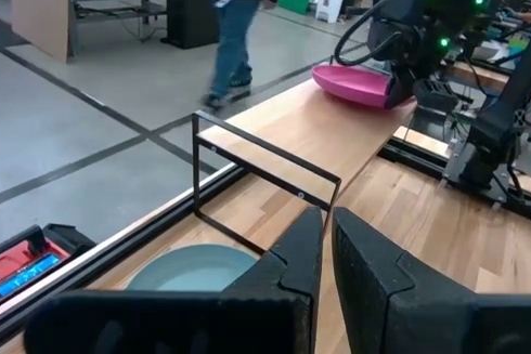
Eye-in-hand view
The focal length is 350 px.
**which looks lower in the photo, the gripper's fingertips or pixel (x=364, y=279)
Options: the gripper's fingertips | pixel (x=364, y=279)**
pixel (x=364, y=279)

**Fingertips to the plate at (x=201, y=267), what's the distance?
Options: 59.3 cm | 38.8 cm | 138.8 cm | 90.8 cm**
38.8 cm

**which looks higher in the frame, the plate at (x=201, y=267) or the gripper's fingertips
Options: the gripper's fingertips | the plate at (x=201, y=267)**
the gripper's fingertips

